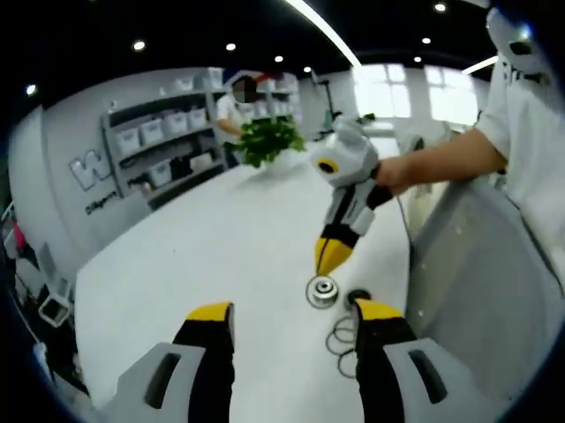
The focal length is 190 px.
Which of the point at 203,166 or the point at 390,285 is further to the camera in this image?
the point at 203,166

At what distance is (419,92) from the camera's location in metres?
2.960

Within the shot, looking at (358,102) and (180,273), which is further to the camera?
(358,102)

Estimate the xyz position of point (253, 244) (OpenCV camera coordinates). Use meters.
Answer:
(-0.086, 0.069, 0.453)

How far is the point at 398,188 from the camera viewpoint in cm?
24.4

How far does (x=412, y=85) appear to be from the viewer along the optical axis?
2.958 metres

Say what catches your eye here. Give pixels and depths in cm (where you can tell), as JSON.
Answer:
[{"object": "wheel", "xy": [322, 292], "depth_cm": 27.1}, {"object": "loose rings", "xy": [342, 338]}]

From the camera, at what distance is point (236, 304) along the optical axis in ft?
0.975

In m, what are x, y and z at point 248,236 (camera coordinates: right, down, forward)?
(-0.107, 0.053, 0.490)

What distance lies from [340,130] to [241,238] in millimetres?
380

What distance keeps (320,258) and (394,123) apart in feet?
16.310

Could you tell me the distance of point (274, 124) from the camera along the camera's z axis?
0.824 m

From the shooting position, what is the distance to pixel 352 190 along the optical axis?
0.245 metres

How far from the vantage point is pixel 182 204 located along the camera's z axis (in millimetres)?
890

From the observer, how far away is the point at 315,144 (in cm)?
171.4

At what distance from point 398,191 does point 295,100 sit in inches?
182.84

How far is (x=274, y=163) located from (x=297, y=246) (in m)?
0.591

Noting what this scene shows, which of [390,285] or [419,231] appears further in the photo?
[419,231]
